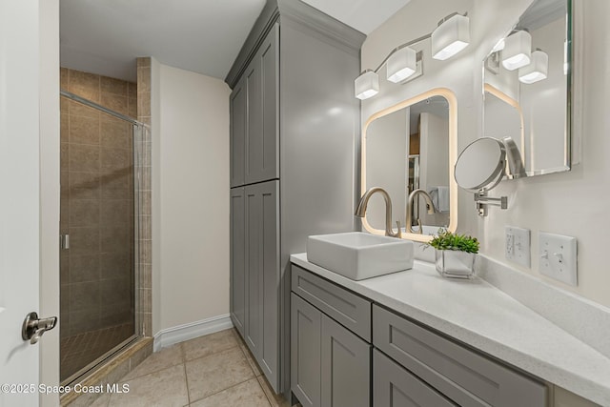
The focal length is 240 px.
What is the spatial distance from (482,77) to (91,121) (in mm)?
2496

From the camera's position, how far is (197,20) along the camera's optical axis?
64.5 inches

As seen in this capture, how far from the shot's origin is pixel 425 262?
4.39 ft

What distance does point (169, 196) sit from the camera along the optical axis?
2156 millimetres

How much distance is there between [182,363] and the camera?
187 centimetres

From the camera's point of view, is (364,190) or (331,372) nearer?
(331,372)

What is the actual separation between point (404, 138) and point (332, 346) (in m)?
1.20

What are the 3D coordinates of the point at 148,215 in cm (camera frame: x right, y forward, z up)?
(-131, 203, -10)

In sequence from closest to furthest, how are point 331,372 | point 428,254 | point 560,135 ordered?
point 560,135
point 331,372
point 428,254

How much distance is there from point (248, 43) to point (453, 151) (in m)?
1.61

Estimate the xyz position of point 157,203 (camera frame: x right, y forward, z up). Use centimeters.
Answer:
(-127, 210, 0)

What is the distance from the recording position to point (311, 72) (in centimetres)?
154

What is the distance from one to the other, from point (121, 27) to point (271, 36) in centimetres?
111

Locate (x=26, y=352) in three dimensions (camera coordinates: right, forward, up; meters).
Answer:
(-0.66, 0.58, -0.35)

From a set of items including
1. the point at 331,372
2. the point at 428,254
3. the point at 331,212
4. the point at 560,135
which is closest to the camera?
the point at 560,135

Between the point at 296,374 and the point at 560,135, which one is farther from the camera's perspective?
the point at 296,374

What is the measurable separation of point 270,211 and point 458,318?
1.12 meters

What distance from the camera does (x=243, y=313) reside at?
2.03m

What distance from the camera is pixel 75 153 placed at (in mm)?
1764

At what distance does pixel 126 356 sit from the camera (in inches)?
69.1

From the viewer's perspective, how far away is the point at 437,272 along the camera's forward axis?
3.76 feet

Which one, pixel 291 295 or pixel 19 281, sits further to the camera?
pixel 291 295

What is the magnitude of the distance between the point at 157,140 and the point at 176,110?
0.33 metres
